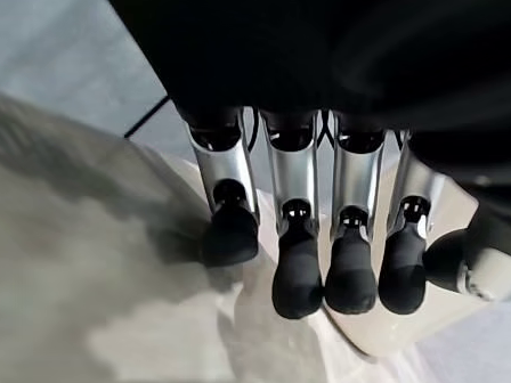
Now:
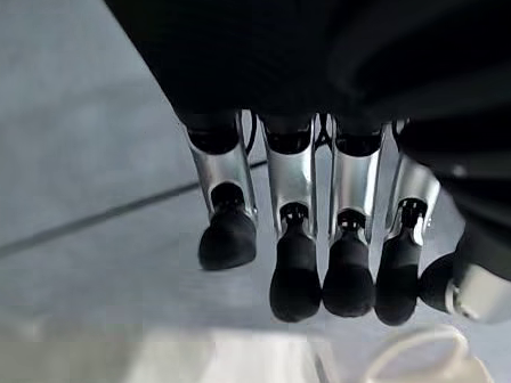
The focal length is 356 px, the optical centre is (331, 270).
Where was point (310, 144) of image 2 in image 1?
on the gripper
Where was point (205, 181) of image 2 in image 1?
on the gripper
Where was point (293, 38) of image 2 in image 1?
on the gripper
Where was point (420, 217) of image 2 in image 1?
on the gripper
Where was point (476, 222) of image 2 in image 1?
on the gripper
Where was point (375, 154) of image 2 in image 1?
on the gripper
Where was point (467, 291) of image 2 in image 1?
on the gripper
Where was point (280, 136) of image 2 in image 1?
on the gripper
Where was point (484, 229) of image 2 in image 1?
on the gripper
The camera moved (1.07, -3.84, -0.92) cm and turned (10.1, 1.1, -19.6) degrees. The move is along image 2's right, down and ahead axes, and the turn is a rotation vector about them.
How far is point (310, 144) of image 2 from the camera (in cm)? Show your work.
In image 1: it moves with the camera, so can't triangulate
Estimated depth ≈ 12.9 cm
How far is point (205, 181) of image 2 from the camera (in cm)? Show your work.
In image 1: it moves with the camera, so can't triangulate
Estimated depth ≈ 12.5 cm
